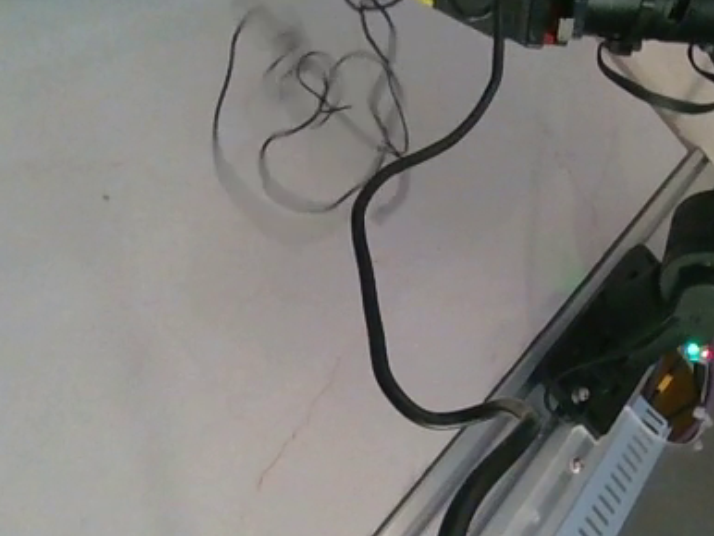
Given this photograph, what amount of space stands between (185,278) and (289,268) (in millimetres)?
64

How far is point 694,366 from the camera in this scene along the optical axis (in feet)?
1.91

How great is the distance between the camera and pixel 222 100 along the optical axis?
0.49 meters

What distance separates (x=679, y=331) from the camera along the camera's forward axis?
1.556ft

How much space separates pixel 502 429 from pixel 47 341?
27.8 cm

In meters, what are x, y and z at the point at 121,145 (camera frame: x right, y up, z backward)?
(-0.134, 0.070, -0.437)

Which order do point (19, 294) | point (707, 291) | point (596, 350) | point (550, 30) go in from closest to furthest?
point (550, 30), point (19, 294), point (707, 291), point (596, 350)

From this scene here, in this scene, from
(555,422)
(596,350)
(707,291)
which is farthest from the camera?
(596,350)

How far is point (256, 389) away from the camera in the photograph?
1.329ft

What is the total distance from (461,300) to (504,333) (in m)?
0.04

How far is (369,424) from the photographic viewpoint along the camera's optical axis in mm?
427

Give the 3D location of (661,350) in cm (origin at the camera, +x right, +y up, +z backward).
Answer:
(21.7, -5.8, -49.7)

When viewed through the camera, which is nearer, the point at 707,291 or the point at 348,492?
the point at 348,492

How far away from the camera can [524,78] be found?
2.165 ft

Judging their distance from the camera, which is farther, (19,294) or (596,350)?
(596,350)

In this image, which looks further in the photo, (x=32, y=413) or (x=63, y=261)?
(x=63, y=261)

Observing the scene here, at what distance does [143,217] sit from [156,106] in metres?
0.08

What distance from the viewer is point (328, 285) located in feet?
1.51

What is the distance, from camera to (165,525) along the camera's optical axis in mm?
351

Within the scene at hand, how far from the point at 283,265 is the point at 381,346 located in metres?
0.08

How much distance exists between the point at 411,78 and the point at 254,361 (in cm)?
28.4

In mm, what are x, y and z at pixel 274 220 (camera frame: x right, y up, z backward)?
(-50, 28, -462)

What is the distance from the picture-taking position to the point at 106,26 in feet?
1.54
